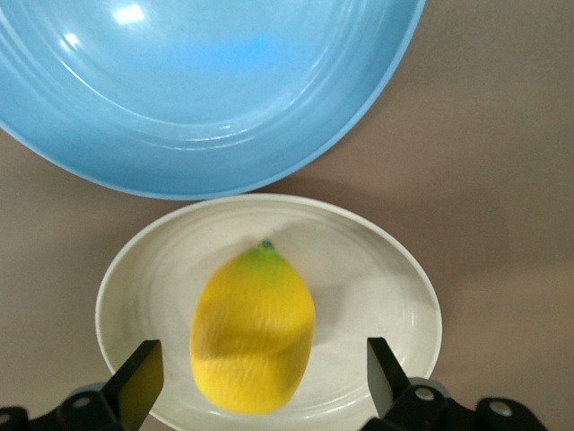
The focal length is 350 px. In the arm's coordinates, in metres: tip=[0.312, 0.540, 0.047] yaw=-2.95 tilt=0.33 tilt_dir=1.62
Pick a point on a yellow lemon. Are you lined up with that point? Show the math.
Yellow lemon: pixel (253, 333)
Where the gripper would land: (266, 343)
Offset right in the image ≈ -0.006 m
Offset up in the image ≈ 0.005 m
Image right, in the arm's axes = (cos(yaw), sin(yaw)) = (cos(-2.95), sin(-2.95)) = (-0.982, -0.190)
Image up, in the arm's axes = (-sin(yaw), cos(yaw)) = (0.190, -0.982)
Move = offset right * image right + offset up * image up = -0.006 * (-0.982, -0.190) + 0.005 * (0.190, -0.982) = (0.007, -0.004) m
New position = tip + move = (0.312, 0.540) + (0.007, -0.004) = (0.319, 0.536) m
Length of the move = sqrt(0.007^2 + (-0.004)^2) = 0.008 m
Lined up (within 0.02 m)? 0.008 < 0.02, so yes
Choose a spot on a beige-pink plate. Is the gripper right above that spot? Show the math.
Beige-pink plate: pixel (386, 279)
Where the gripper would land: (266, 343)
Offset right in the image ≈ 0.062 m
Offset up in the image ≈ 0.011 m
Image right, in the arm's axes = (cos(yaw), sin(yaw)) = (cos(-2.95), sin(-2.95)) = (-0.982, -0.190)
Image up, in the arm's axes = (-sin(yaw), cos(yaw)) = (0.190, -0.982)
Move = offset right * image right + offset up * image up = 0.062 * (-0.982, -0.190) + 0.011 * (0.190, -0.982) = (-0.059, -0.023) m
New position = tip + move = (0.312, 0.540) + (-0.059, -0.023) = (0.253, 0.517) m
Length of the move = sqrt((-0.059)^2 + (-0.023)^2) = 0.063 m
Lined up (within 0.02 m)? 0.063 >= 0.02, so no
